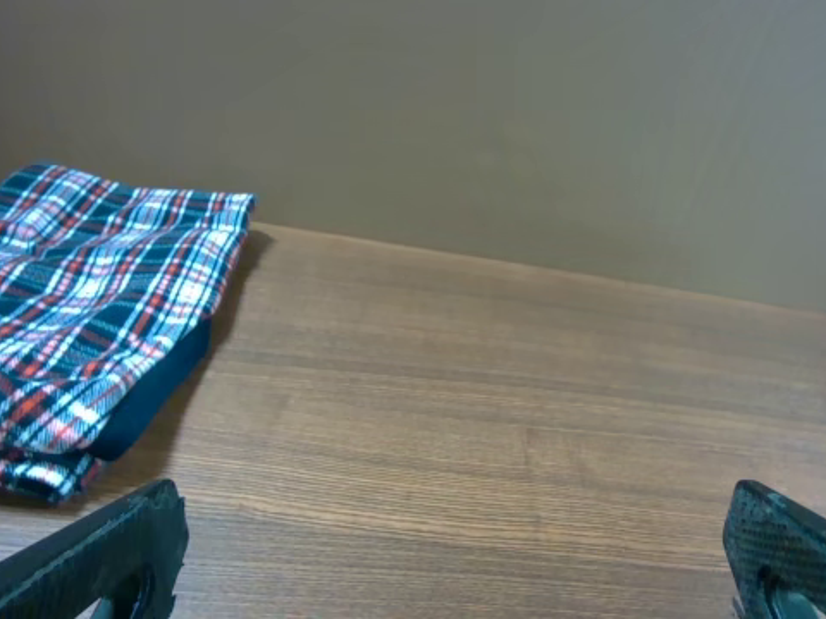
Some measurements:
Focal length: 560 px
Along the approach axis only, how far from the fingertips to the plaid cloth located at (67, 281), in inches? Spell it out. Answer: twelve inches
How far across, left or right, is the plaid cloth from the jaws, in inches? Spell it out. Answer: left: eleven inches
